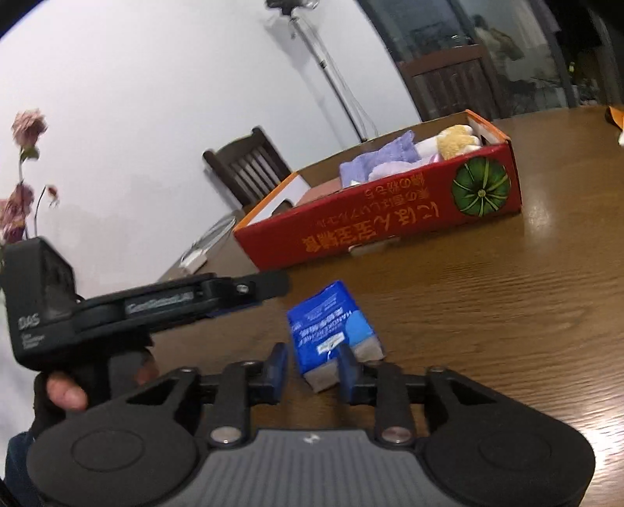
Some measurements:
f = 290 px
The distance from the camera to the surface at (364, 380) is 9.6 cm.
The photo places the surface at (378, 253) at a depth of 28.7 cm.
From the lens, the surface at (105, 152) is about 62.0 cm away.
The surface at (484, 369) is at a depth of 13.7 cm.
Along the camera's viewing axis, the surface at (184, 374) is 8.6 cm out.
